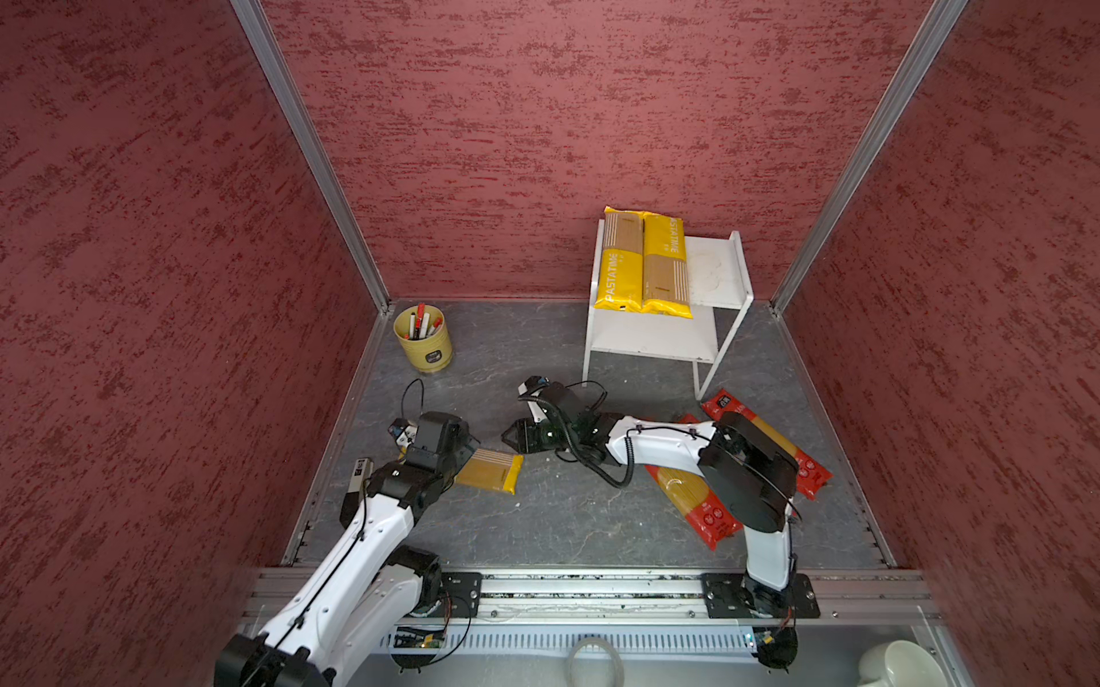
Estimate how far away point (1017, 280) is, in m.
0.62
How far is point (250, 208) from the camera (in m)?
0.74
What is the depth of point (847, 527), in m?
0.84
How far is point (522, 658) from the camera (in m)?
0.70
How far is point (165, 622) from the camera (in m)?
0.59
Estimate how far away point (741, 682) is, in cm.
118.6
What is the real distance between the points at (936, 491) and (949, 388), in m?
0.19
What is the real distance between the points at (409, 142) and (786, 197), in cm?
88.6
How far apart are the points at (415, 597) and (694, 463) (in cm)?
46.4
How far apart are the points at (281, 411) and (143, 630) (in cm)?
36.6
